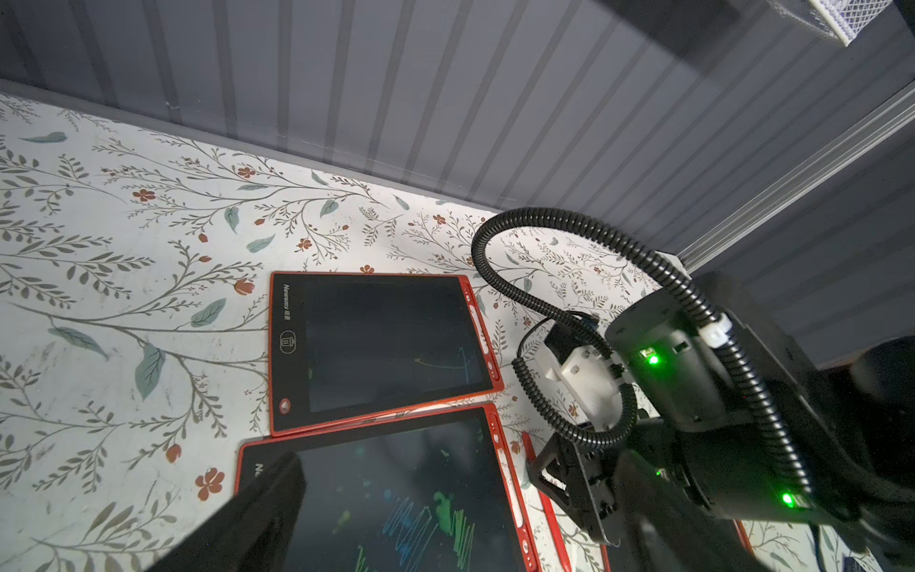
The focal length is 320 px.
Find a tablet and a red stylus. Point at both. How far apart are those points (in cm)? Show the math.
Tablet: at (379, 342), depth ≈ 31.8 cm
Red stylus: at (525, 437), depth ≈ 32.9 cm
Difference in the image plane ≈ 17.4 cm
Depth difference = 32.9 - 31.8 = 1.1 cm
Distance = √(difference in the image plane² + depth difference²) = √(17.4² + 1.1²) = 17.4 cm
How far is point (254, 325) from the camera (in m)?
0.280
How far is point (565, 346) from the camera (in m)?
0.272
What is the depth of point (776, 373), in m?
0.142
